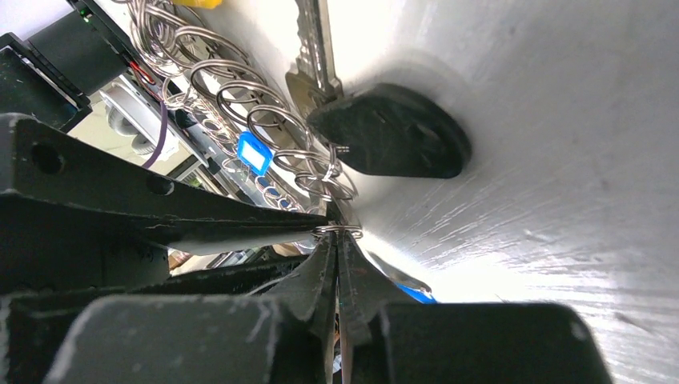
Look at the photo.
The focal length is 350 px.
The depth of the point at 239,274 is 0.117 metres.
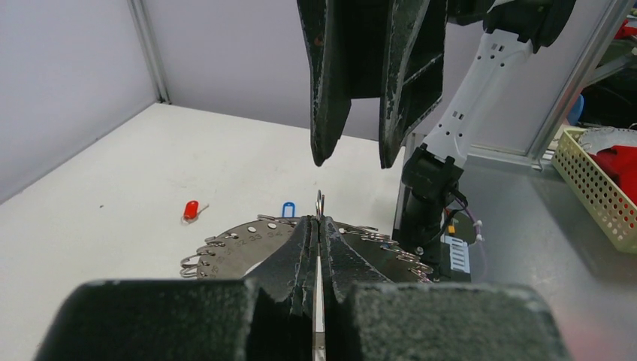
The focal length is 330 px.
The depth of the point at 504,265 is 0.527 metres.
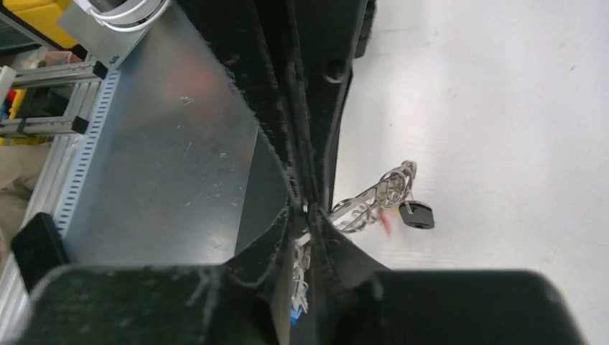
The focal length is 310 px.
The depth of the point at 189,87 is 0.545 metres.
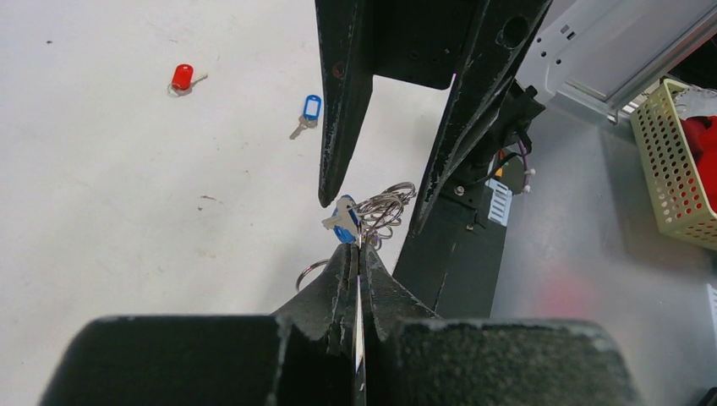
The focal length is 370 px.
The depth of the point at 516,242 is 0.503 metres.
